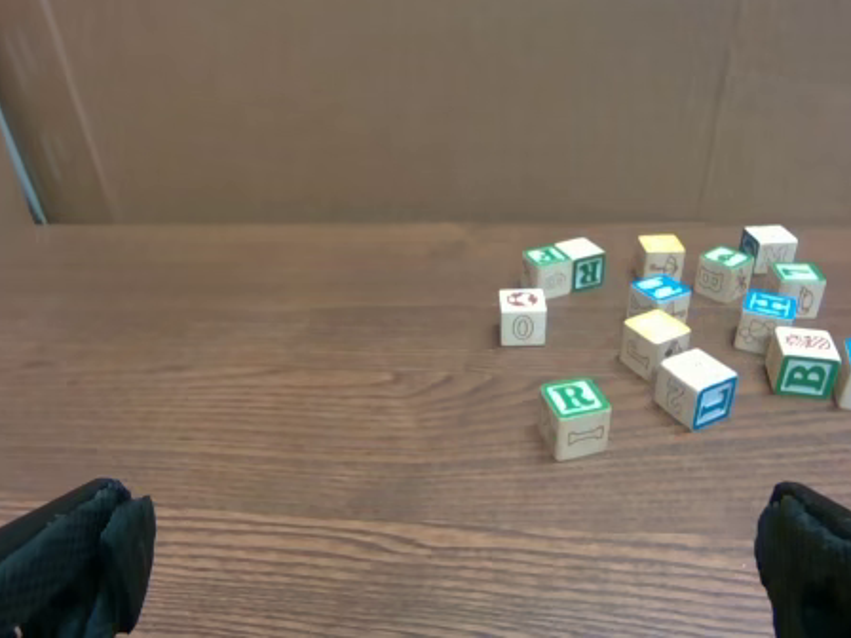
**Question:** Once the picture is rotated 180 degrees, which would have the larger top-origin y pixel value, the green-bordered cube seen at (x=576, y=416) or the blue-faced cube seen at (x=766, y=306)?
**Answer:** The blue-faced cube

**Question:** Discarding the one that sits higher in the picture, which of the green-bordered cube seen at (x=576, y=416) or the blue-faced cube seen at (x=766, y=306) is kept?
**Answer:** The green-bordered cube

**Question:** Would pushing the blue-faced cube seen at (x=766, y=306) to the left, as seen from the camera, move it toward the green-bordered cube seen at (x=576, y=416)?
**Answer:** Yes

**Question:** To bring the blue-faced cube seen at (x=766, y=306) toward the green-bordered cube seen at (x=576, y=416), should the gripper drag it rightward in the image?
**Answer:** No

